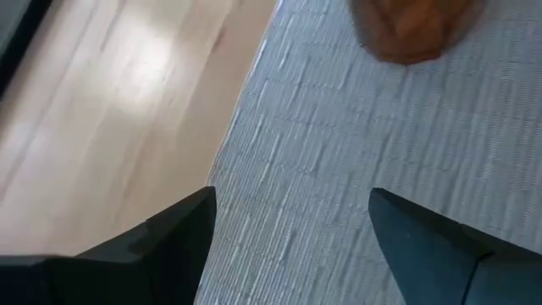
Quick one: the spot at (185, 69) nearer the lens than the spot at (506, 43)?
no
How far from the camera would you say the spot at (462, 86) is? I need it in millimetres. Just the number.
146
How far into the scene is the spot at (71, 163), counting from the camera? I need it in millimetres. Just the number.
247
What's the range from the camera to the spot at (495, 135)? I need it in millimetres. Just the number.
135
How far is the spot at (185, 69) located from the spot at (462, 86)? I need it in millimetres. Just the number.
194
